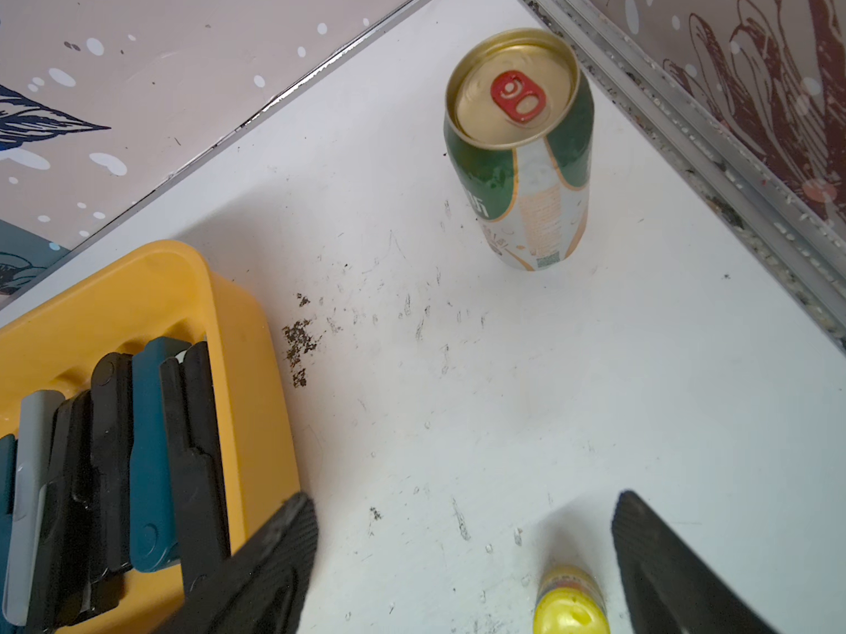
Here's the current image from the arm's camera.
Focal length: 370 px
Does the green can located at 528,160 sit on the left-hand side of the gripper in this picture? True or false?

false

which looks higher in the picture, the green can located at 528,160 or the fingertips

the green can located at 528,160

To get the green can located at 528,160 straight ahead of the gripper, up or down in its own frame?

up

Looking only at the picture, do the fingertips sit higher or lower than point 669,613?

higher

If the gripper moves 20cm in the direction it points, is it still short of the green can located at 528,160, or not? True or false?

false

